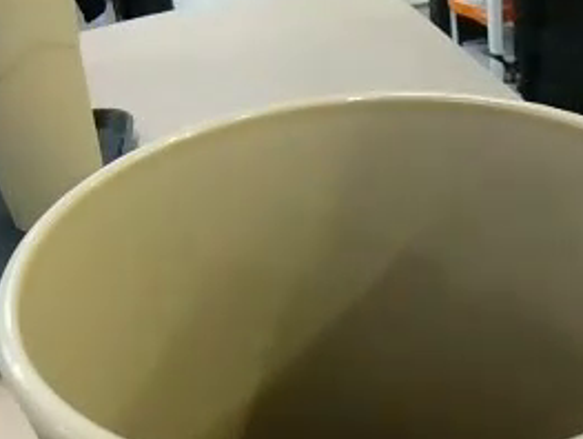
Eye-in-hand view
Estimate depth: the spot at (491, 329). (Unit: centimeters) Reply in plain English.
The estimated depth of the spot at (491, 329) from the camera is 11.9cm.
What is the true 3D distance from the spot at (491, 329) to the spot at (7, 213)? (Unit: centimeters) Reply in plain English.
distance from the spot at (491, 329) to the spot at (7, 213) is roughly 47.0cm
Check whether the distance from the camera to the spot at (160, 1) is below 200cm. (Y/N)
N
